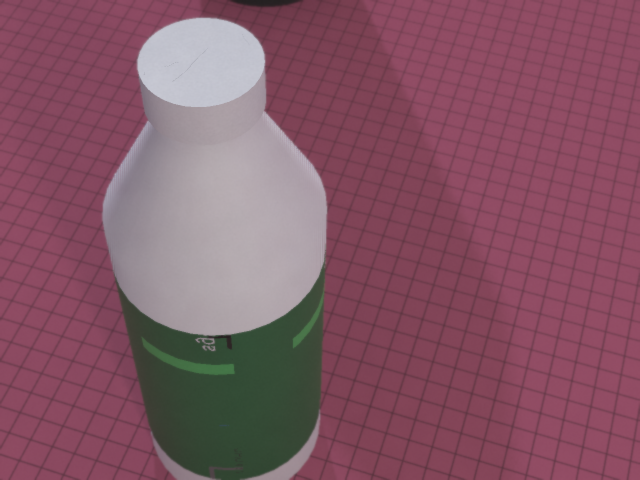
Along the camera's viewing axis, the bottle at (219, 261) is 28.0cm out.
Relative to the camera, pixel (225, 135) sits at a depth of 26.0cm.
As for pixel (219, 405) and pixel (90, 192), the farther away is pixel (90, 192).
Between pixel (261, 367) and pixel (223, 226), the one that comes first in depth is pixel (223, 226).
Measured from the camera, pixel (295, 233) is 28.8cm away.
